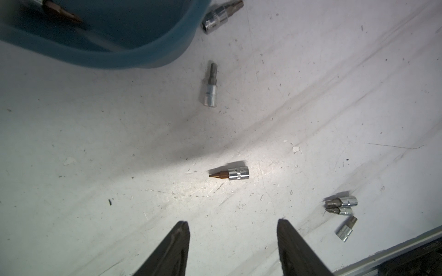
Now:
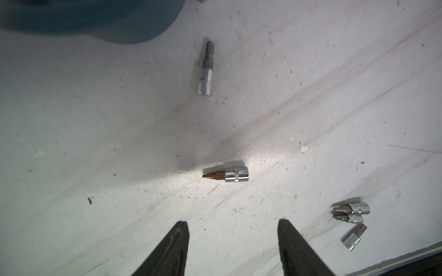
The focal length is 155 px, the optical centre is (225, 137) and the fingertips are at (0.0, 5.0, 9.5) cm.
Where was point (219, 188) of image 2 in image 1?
[224, 186]
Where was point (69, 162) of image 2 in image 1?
[94, 168]
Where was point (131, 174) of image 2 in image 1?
[147, 177]
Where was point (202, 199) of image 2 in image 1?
[208, 198]
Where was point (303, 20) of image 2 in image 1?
[287, 44]
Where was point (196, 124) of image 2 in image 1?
[202, 130]
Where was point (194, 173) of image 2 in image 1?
[201, 174]
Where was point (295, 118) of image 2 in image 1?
[286, 123]
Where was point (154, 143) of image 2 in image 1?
[167, 148]
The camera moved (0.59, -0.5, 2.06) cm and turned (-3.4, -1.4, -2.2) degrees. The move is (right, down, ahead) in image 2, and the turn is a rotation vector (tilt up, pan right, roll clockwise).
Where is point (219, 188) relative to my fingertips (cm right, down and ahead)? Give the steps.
Match in image 1: (224, 186)
Lens distortion: small
With the camera's turn undone = (224, 186) rotated by (3.4, 1.4, 2.2) degrees = (226, 176)
Parallax in y = 176 − 188 = -12 px
Pixels from centre = 176 − 137 = 39 px
Depth = (focal length × move down − pixels from centre × move ahead) ÷ parallax = (155 × (-0.5) − 39 × 2.06) ÷ (-12) = (-77.5 − 80.34) ÷ (-12) = -157.84 ÷ (-12) = 13.2 cm
Right of the camera ≈ -0.5 cm
Down from the camera ≈ 4.0 cm
From the fingertips = (right, down, depth) − fingertips = (-0.5, 4.0, 13.2) − (0.0, 5.0, 9.5) = (-0.5, -1.0, 3.7) cm
If I closed now, would that point be between the fingertips? no
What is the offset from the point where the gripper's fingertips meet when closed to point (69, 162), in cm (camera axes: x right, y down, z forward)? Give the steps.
Match in image 1: (94, 168)
Lens distortion: small
With the camera's turn undone = (94, 168) rotated by (3.4, 1.4, 2.2) degrees = (101, 153)
Parallax in x = 101 − 69 = 32 px
Pixels from centre = 101 − 225 = -124 px
Depth = (focal length × move right − pixels from centre × move ahead) ÷ parallax = (155 × 0.59 − (-124) × 2.06) ÷ 32 = (91.45 − (-255.44)) ÷ 32 = 346.89 ÷ 32 = 10.8 cm
Right of the camera = (x − centre x) × depth ÷ focal length = (69 − 225) × 10.8 ÷ 155 = -10.9 cm
Down from the camera = (y − centre y) × depth ÷ focal length = (162 − 137) × 10.8 ÷ 155 = 1.7 cm
From the fingertips = (right, down, depth) − fingertips = (-10.9, 1.7, 10.8) − (0.0, 5.0, 9.5) = (-10.9, -3.3, 1.3) cm
If I closed now, would that point be between the fingertips? no
